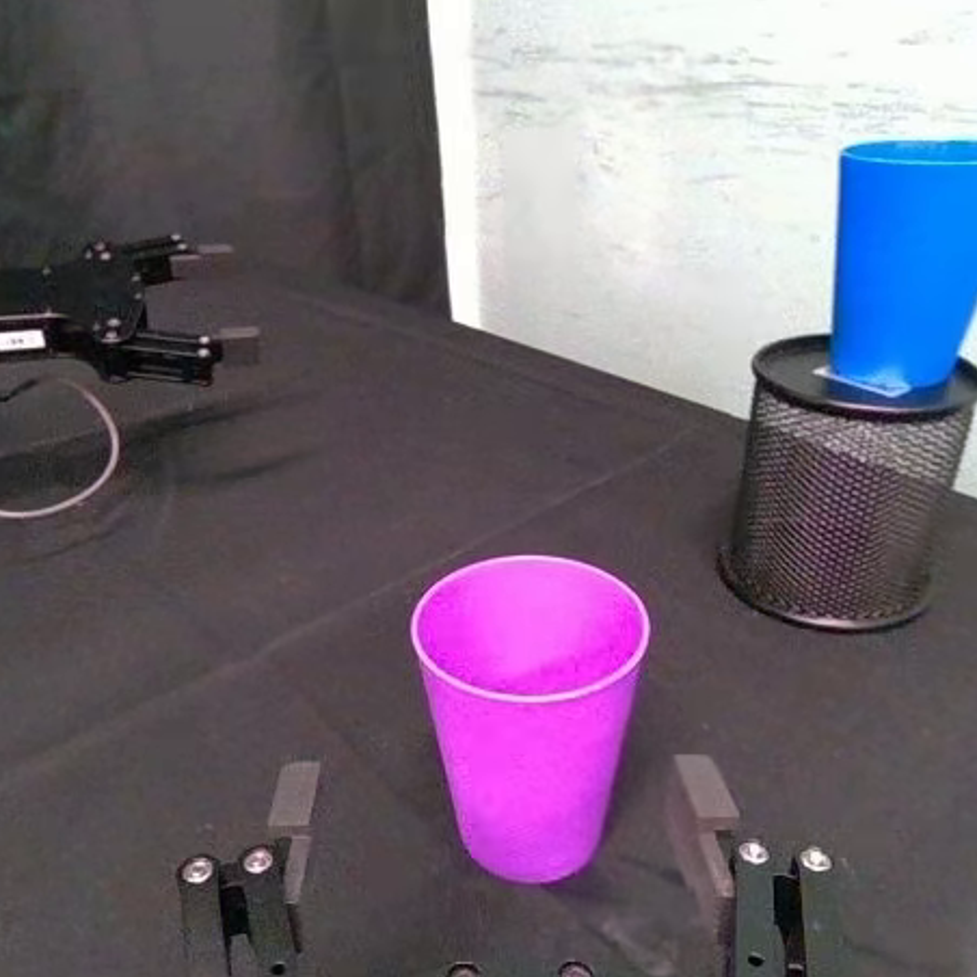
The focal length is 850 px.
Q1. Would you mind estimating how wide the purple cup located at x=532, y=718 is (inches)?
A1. 2.2 in

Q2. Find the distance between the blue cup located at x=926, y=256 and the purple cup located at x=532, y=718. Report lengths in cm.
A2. 22.1 cm

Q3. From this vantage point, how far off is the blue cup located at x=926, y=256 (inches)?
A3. 11.6 in

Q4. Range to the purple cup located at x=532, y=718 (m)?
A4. 0.205 m

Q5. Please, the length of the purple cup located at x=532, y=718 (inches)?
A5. 3.7 in

